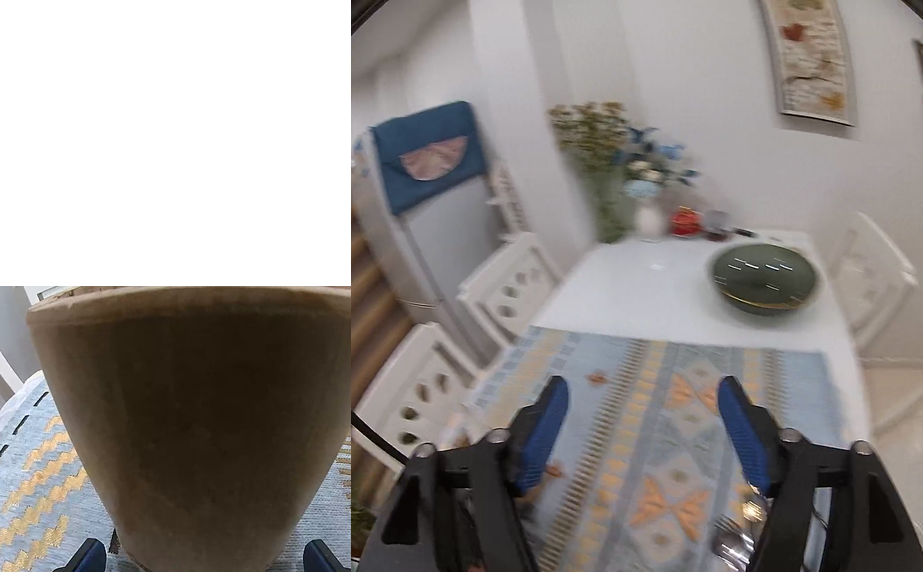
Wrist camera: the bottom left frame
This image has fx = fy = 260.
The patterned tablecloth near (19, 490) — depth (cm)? 16.5 cm, roughly.
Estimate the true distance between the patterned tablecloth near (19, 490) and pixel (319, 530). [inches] approx 8.3 in
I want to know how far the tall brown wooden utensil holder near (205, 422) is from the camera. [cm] Looks like 4.7 cm.
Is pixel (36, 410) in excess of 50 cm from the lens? no
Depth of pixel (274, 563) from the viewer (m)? About 0.116 m.
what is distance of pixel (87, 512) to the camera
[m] The depth is 0.150 m.
